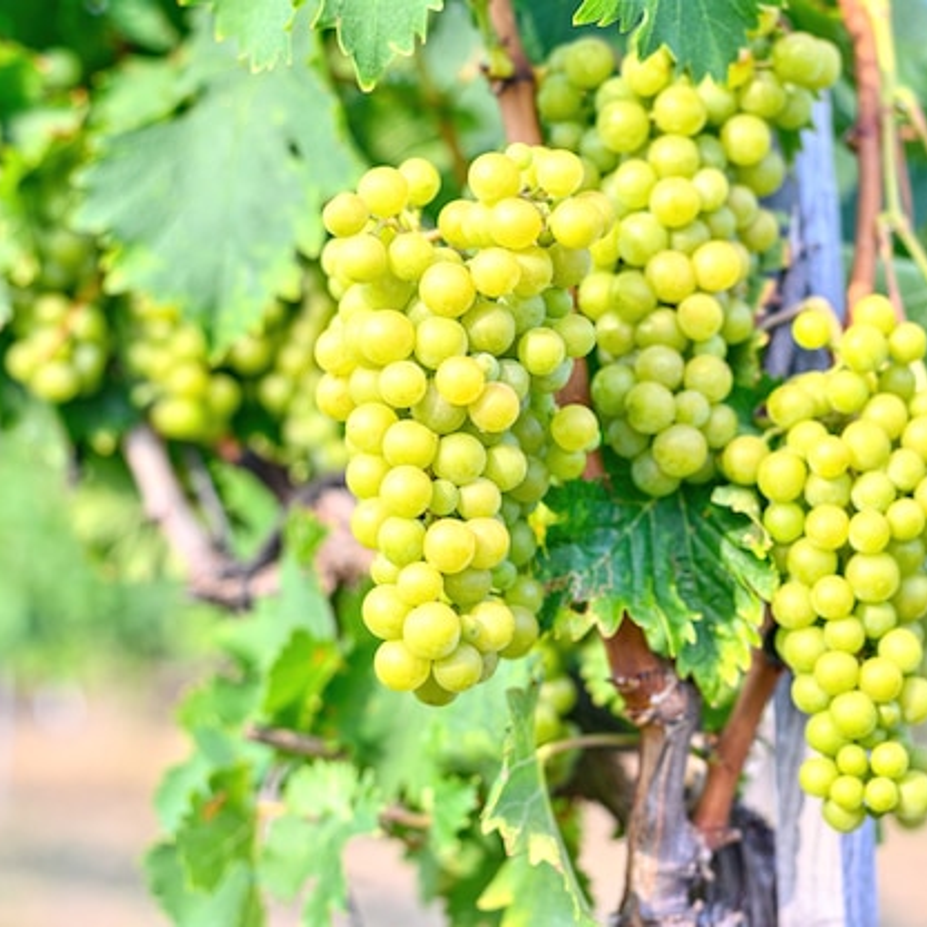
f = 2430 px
**To pick up the vine leaf @ (219, 190), how wide is it across, in cm? No need to be exact. Return JSON.**
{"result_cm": 12}

**How broad is the grape bunch @ (457, 399), in cm? No need to be exact. Return JSON.**
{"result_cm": 9}

**If you measured from the camera, would the grape bunch @ (457, 399) or the vine leaf @ (219, 190) be closer? Return JSON.**
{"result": "grape bunch"}

**What's the physical length of the grape bunch @ (457, 399), in cm? No need to be exact. Return JSON.**
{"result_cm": 17}

